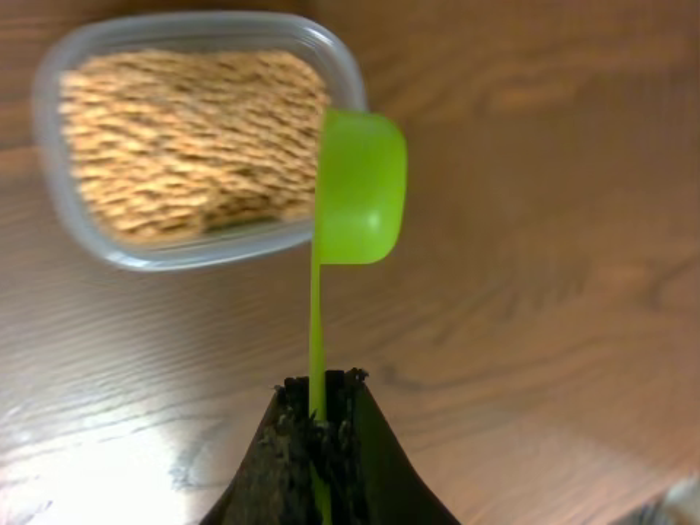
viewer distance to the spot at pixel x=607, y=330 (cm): 48.6
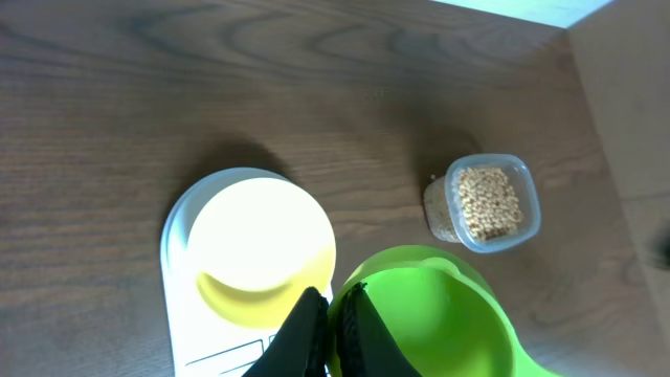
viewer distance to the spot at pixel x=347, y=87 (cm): 44.7
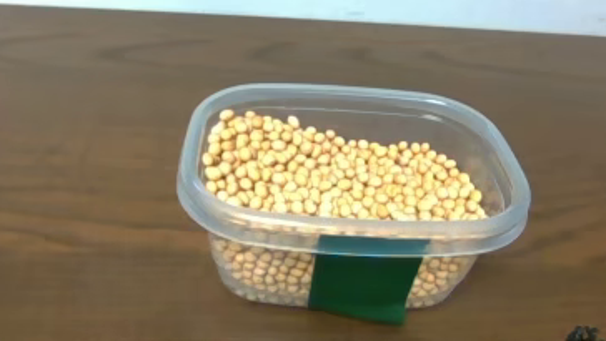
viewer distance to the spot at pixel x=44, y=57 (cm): 46.9
